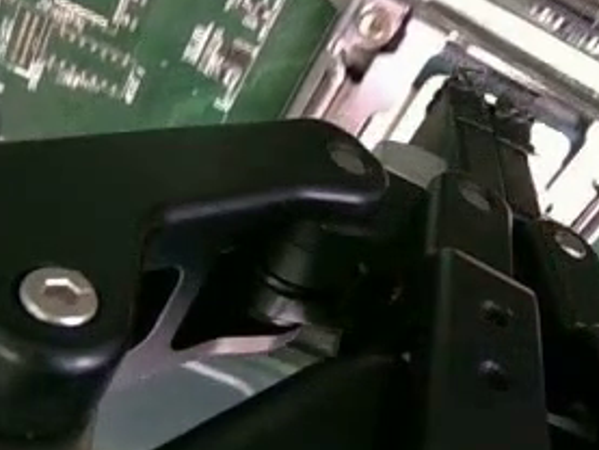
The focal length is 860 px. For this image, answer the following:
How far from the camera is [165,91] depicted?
8.16 inches

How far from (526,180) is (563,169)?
0.221ft

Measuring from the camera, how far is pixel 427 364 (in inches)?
3.15

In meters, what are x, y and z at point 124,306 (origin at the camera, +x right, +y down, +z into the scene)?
(-0.015, 0.007, 0.077)

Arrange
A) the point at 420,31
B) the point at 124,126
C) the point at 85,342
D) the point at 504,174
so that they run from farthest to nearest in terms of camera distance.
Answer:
the point at 124,126 → the point at 420,31 → the point at 504,174 → the point at 85,342

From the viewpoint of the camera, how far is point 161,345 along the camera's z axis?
0.099m

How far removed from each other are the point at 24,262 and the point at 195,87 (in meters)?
0.133

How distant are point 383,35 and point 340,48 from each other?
0.011 meters

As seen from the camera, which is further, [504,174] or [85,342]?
[504,174]

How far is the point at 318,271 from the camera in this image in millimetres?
109

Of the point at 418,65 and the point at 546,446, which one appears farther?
the point at 418,65

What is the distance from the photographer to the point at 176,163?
0.098m

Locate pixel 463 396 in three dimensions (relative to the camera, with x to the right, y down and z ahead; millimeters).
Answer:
(15, 15, 76)

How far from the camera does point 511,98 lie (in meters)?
0.191

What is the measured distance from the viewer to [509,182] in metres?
0.132

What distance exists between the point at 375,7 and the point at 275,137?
0.268ft

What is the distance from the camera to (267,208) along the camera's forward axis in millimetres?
101

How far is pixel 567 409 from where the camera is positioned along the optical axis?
0.095 m

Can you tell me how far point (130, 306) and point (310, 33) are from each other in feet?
0.417

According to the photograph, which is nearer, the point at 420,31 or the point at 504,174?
the point at 504,174

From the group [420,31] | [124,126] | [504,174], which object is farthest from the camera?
[124,126]

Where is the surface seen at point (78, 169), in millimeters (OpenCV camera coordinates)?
(-22, -6, 90)

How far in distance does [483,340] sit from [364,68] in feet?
0.386
